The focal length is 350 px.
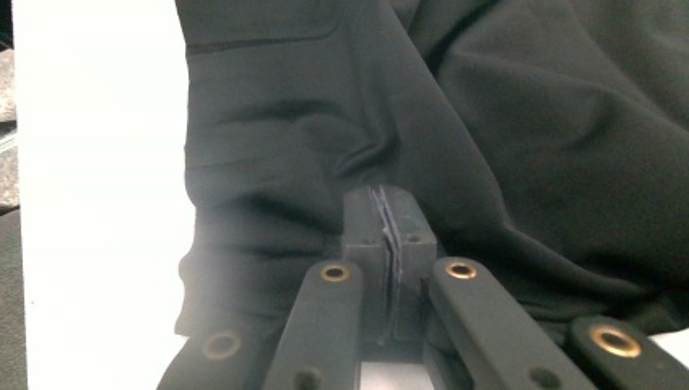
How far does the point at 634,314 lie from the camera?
3.50 inches

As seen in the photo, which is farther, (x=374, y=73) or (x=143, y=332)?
(x=374, y=73)

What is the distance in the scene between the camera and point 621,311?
9.0 centimetres

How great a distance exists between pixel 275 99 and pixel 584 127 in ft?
0.35

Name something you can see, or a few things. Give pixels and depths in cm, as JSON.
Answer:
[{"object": "black shorts", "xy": [504, 121], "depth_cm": 11.7}]

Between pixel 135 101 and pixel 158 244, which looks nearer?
pixel 158 244

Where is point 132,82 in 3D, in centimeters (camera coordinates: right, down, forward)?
(-9.7, -5.2, 16.1)

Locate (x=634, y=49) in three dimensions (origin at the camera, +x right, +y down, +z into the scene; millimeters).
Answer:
(107, -53, 129)

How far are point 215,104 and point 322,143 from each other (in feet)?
0.17

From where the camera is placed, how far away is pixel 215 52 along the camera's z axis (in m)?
0.16

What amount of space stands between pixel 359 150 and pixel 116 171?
0.10 meters

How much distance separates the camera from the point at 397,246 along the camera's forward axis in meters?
0.08

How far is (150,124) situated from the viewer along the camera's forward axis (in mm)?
149

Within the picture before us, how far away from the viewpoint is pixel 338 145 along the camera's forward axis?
0.393ft

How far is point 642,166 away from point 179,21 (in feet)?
0.64

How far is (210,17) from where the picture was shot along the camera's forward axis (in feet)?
0.56

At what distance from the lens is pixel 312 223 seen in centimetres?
10.0

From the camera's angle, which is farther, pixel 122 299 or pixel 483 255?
pixel 122 299
